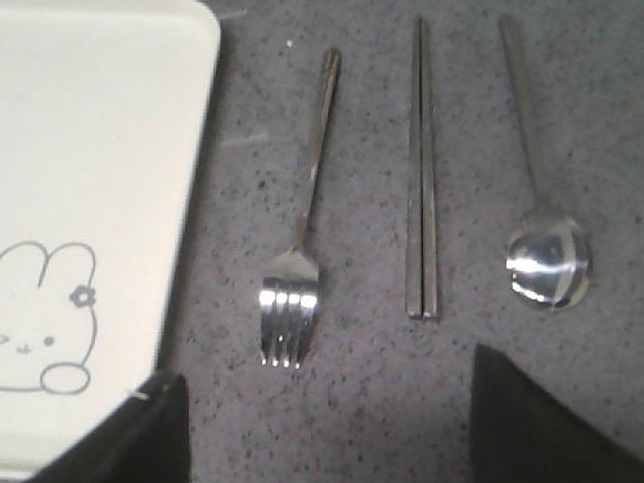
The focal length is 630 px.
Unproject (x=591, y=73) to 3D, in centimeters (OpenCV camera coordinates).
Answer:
(14.5, -9.0, 34.3)

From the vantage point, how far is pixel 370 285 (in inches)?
11.21

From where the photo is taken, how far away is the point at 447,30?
362mm

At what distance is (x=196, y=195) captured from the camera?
30.9 cm

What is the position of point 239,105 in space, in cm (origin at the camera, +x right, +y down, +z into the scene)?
(-4.4, -7.2, 33.7)

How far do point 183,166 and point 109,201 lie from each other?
0.127 ft

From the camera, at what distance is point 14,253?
29.4cm

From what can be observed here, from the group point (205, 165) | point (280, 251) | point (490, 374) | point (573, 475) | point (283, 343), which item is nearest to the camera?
point (573, 475)

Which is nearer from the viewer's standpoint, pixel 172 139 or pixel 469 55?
pixel 172 139

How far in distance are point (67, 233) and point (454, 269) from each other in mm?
181

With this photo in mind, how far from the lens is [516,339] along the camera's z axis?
10.66 inches

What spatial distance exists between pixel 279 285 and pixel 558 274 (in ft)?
0.409

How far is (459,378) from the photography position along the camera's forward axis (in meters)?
0.263

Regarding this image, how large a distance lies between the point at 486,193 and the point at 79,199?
19.7 cm

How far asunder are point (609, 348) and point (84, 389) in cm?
21.9

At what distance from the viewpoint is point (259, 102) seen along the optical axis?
33.8cm

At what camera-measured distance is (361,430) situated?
25.4 cm

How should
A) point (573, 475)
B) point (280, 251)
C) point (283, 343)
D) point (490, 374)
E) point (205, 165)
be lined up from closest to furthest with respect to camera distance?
point (573, 475)
point (490, 374)
point (283, 343)
point (280, 251)
point (205, 165)

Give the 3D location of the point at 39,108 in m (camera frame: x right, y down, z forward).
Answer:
(-0.149, -0.070, 0.336)

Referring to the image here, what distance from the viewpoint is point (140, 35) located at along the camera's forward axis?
361mm

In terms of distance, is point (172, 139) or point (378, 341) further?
point (172, 139)

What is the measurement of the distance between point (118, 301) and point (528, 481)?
0.224 m

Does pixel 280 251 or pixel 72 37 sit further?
pixel 72 37
